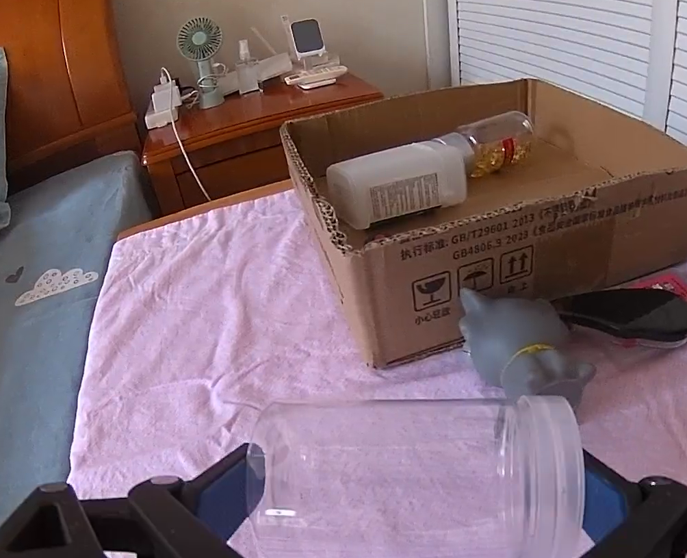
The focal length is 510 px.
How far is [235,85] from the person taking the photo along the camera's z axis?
1.108 meters

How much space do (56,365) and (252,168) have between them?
592 mm

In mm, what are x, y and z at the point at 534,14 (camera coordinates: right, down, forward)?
(376, -567, 916)

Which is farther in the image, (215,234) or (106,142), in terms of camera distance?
(106,142)

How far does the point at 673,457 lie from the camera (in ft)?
0.624

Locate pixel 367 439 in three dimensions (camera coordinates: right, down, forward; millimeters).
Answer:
(6, 41, 126)

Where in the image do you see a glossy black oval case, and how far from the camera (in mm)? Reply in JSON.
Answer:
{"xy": [631, 312], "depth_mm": 240}

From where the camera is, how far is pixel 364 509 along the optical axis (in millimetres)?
117

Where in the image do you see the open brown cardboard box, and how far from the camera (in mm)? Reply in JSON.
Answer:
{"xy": [527, 275], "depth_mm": 262}

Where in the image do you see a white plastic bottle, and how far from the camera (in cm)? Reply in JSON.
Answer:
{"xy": [394, 192], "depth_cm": 33.6}

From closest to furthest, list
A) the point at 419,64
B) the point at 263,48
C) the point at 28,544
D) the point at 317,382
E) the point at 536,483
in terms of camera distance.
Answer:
the point at 28,544 → the point at 536,483 → the point at 317,382 → the point at 263,48 → the point at 419,64

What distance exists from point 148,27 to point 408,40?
696 mm

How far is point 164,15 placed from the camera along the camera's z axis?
1.086m

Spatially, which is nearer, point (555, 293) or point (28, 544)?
point (28, 544)

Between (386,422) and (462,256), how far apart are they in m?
0.131

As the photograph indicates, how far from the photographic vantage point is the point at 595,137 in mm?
387

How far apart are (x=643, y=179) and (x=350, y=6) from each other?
119.2 centimetres

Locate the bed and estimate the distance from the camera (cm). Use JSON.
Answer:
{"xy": [200, 337], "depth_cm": 32.3}

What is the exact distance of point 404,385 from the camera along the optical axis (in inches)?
10.19

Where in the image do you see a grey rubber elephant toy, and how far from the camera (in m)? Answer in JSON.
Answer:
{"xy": [522, 342], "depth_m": 0.221}

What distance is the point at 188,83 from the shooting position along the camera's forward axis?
3.744 feet

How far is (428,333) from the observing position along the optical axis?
0.263 metres
